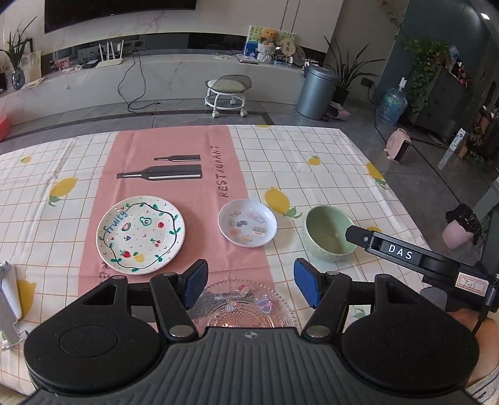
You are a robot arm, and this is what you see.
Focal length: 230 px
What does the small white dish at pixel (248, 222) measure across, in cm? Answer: 10.1
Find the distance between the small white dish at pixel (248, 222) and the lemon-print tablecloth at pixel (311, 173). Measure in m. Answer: 0.223
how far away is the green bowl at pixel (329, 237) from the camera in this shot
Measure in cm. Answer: 40.1
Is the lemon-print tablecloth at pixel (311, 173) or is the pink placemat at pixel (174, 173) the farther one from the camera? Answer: lemon-print tablecloth
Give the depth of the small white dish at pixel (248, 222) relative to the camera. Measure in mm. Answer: 401
